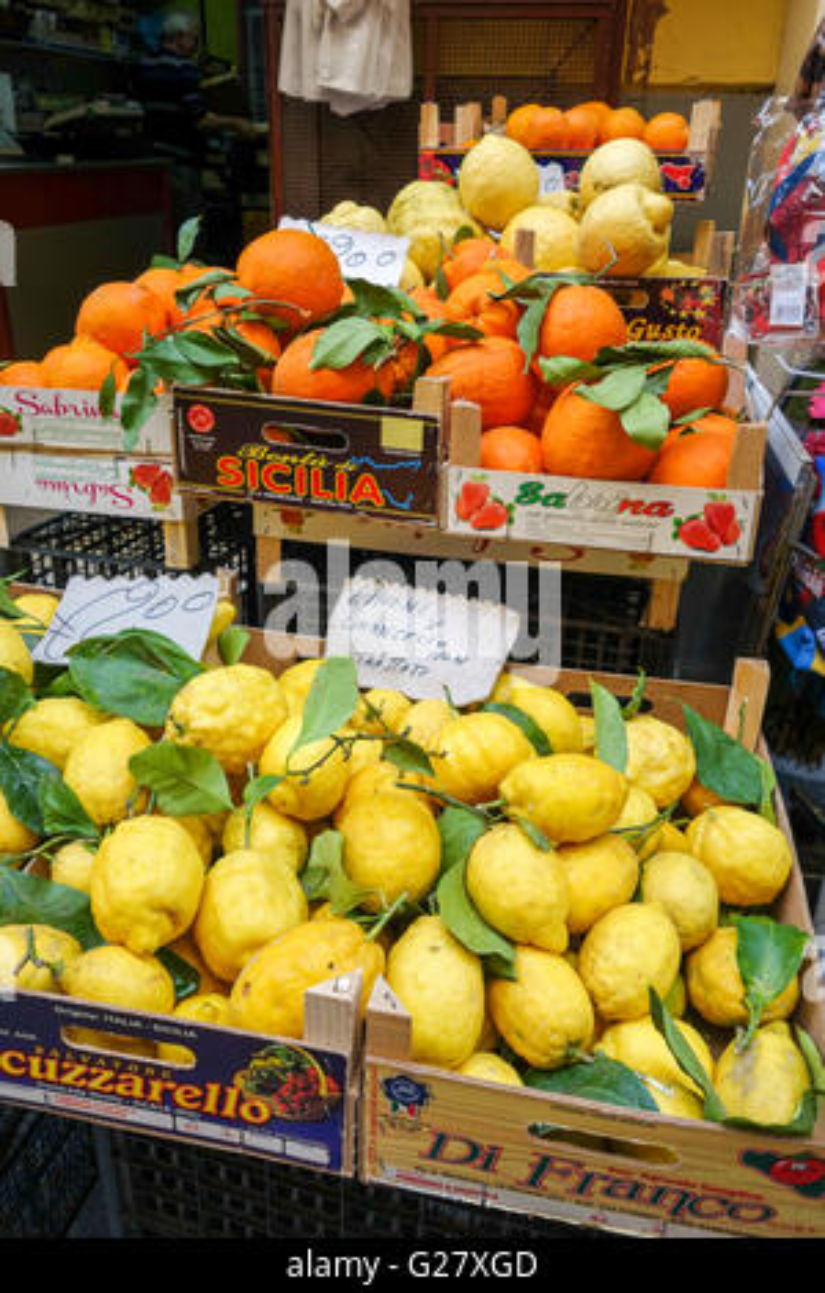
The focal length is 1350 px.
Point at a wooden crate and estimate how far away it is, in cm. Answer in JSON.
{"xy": [562, 163], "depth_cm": 188.8}
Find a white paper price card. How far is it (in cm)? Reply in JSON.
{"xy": [422, 639], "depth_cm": 101.9}
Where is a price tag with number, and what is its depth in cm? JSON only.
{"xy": [358, 251], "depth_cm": 137.6}
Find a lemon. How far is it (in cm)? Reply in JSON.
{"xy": [301, 972], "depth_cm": 78.5}
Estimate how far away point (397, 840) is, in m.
0.852
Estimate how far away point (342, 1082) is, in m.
0.761
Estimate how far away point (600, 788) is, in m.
0.858
